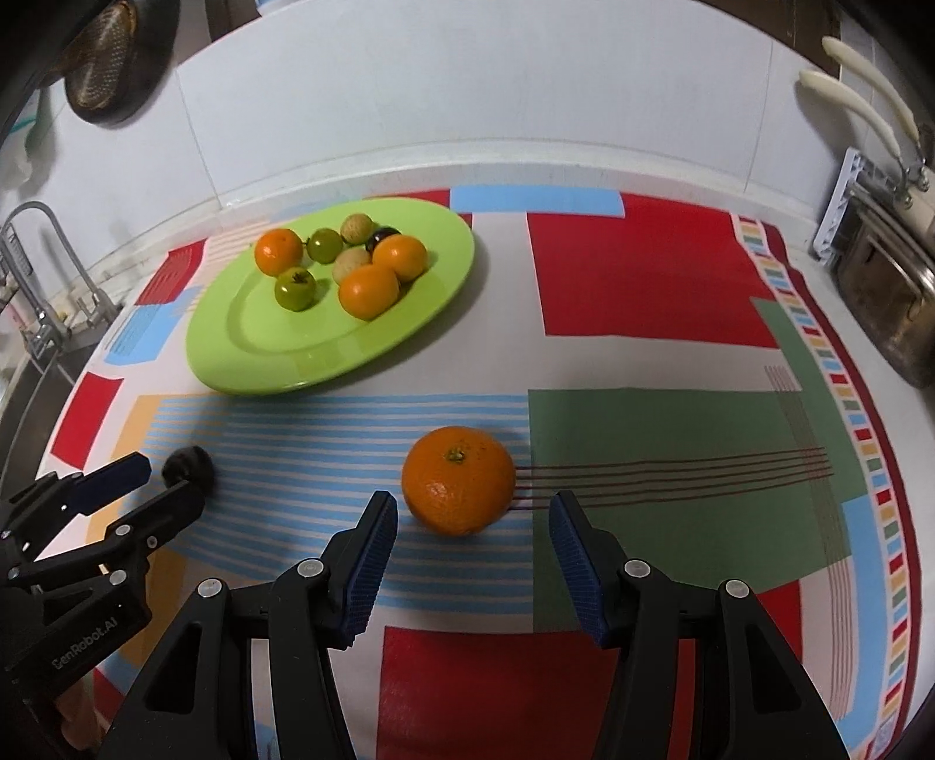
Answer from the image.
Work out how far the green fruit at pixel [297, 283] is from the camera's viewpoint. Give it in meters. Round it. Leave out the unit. 0.20
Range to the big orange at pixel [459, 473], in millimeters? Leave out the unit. 116
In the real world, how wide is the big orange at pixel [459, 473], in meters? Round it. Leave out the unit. 0.04
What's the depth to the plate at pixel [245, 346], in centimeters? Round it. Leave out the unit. 20
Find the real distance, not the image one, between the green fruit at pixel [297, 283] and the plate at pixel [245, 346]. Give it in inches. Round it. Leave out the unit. 2
